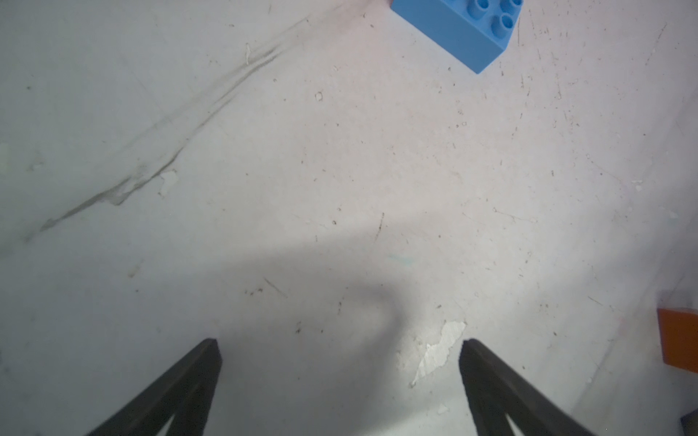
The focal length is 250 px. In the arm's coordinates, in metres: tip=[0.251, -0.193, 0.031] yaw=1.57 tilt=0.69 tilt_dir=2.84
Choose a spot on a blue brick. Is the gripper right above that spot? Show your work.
Blue brick: pixel (469, 26)
Where the gripper would land: (336, 342)
Gap right in the picture ~ 0.065 m
Gap up in the picture ~ 0.145 m
Picture right, in the arm's axes = (cos(yaw), sin(yaw)) = (cos(1.57), sin(1.57)) = (0.001, 1.000)
Picture up, in the arm's axes = (-sin(yaw), cos(yaw)) = (-1.000, 0.001)
Move = gap right * picture right + gap up * picture up = 0.065 * (0.001, 1.000) + 0.145 * (-1.000, 0.001) = (-0.145, 0.065) m
Target = tip + move = (0.251, -0.193) + (-0.145, 0.065) = (0.106, -0.128) m
Distance to move = sqrt((-0.145)**2 + 0.065**2) = 0.159 m
Lined up (within 0.02 m)? 0.159 >= 0.02, so no
